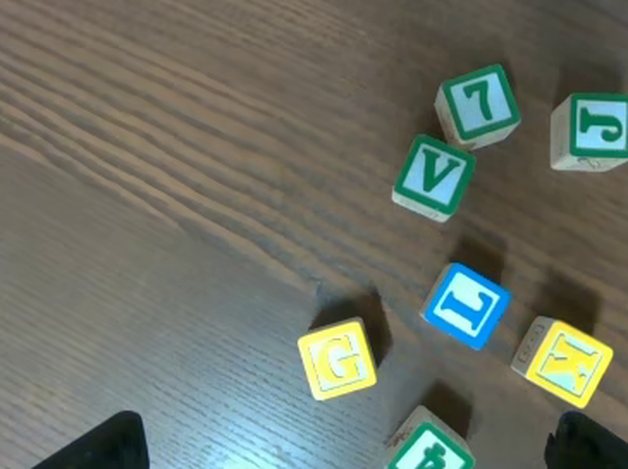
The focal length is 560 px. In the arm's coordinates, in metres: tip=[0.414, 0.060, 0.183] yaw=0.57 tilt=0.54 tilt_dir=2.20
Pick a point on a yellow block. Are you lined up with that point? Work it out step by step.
Yellow block: pixel (336, 358)
Spot straight below the gripper: (352, 352)
Gap right in the image ≈ -0.007 m
Gap up in the image ≈ -0.002 m
Image right, in the arm's axes = (cos(yaw), sin(yaw)) = (cos(0.57), sin(0.57)) = (0.842, 0.540)
Image up, in the arm's axes = (-sin(yaw), cos(yaw)) = (-0.540, 0.842)
Move = gap right × image right + gap up × image up = -0.007 × (0.842, 0.540) + (-0.002) × (-0.540, 0.842) = (-0.005, -0.005) m
Goal = tip + move = (0.414, 0.060) + (-0.005, -0.005) = (0.409, 0.055) m
Distance to move = √((-0.005)² + (-0.005)²) = 0.007 m
Lined up (within 0.02 m)? 0.007 < 0.02, so yes
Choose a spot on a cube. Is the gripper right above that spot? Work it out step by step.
Cube: pixel (474, 102)
Spot straight below the gripper: (352, 352)
Gap right in the image ≈ 0.055 m
Gap up in the image ≈ 0.116 m
Image right, in the arm's axes = (cos(yaw), sin(yaw)) = (cos(0.57), sin(0.57)) = (0.842, 0.540)
Image up, in the arm's axes = (-sin(yaw), cos(yaw)) = (-0.540, 0.842)
Move = gap right × image right + gap up × image up = 0.055 × (0.842, 0.540) + 0.116 × (-0.540, 0.842) = (-0.016, 0.127) m
Goal = tip + move = (0.414, 0.060) + (-0.016, 0.127) = (0.398, 0.187) m
Distance to move = √((-0.016)² + 0.127²) = 0.128 m
Lined up (within 0.02 m)? 0.128 ≥ 0.02, so no
